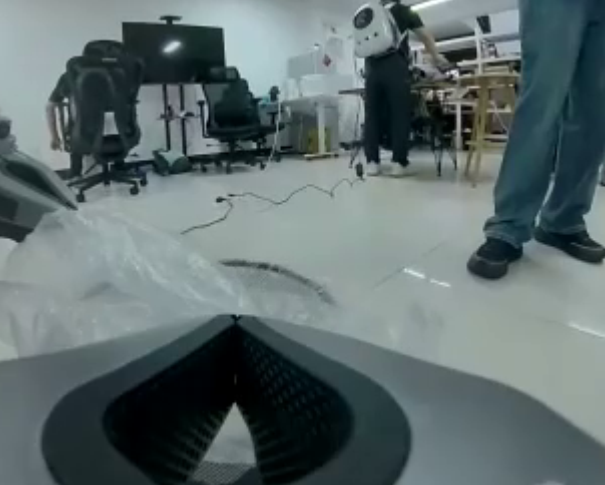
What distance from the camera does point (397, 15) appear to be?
6.148ft

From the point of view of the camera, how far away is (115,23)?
245.8 centimetres

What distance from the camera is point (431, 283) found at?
82.3 centimetres

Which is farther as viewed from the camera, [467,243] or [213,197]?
[213,197]

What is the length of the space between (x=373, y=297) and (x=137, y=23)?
11.506 feet

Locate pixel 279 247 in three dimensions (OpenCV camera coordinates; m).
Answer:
(-0.080, 0.019, 1.084)

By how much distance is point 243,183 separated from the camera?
227.8 centimetres

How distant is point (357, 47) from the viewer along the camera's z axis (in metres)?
2.038

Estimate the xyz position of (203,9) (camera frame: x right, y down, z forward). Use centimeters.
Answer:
(-121.3, -304.5, 306.8)

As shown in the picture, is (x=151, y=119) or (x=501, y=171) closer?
(x=501, y=171)

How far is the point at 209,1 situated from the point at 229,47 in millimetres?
708

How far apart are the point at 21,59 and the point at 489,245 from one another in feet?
13.456

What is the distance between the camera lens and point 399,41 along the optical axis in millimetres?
1941

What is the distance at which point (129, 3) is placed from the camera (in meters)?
2.468

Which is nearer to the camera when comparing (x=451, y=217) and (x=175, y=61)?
(x=451, y=217)

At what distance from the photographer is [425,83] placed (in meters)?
2.108

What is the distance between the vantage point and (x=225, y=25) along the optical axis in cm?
332.8

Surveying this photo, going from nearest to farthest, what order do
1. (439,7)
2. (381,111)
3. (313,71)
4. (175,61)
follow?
(381,111) < (175,61) < (313,71) < (439,7)

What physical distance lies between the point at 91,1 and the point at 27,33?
0.844 metres

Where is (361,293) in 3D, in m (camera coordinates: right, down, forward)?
(0.150, 0.131, 0.793)

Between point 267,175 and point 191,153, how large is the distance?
4.715ft

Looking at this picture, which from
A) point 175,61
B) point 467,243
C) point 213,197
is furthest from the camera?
point 175,61

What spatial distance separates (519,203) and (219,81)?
3.189 metres
